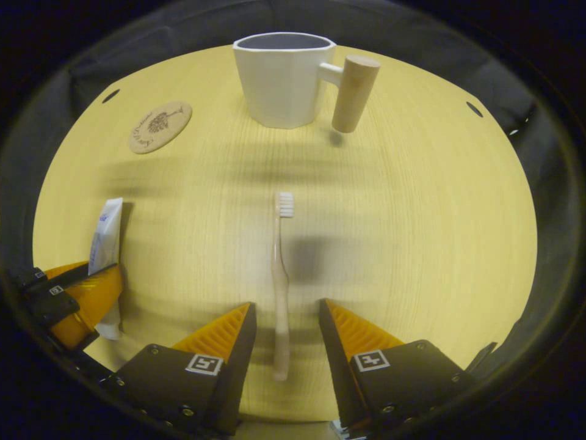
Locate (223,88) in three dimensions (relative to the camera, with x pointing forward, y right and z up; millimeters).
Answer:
(199, -94, 209)

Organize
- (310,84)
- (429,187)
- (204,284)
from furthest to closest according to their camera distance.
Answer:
1. (429,187)
2. (204,284)
3. (310,84)

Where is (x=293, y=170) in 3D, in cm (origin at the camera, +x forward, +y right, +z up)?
(17.1, 0.1, 5.1)

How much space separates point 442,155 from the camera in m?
0.181

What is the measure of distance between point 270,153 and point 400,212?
13.7 cm

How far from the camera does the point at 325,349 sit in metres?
0.135

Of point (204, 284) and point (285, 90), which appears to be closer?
point (285, 90)

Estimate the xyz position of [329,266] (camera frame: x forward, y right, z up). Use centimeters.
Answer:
(15.2, 3.0, -4.2)

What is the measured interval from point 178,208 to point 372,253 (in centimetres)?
18.1

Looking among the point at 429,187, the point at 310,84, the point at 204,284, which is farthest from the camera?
the point at 429,187

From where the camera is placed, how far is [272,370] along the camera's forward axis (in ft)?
0.421

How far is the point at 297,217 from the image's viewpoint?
16.1 cm

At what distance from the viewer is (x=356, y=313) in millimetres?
143

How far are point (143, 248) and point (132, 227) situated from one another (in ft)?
0.109

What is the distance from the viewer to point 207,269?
0.150 metres

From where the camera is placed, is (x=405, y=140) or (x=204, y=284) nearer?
(x=204, y=284)

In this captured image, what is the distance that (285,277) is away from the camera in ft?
0.486

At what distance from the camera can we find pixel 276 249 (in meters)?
0.154

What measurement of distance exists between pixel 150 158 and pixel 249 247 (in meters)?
0.171

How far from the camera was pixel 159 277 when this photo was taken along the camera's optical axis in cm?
14.6

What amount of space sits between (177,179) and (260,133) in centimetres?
10.0

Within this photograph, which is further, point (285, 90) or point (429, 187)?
point (429, 187)

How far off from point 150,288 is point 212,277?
0.245ft
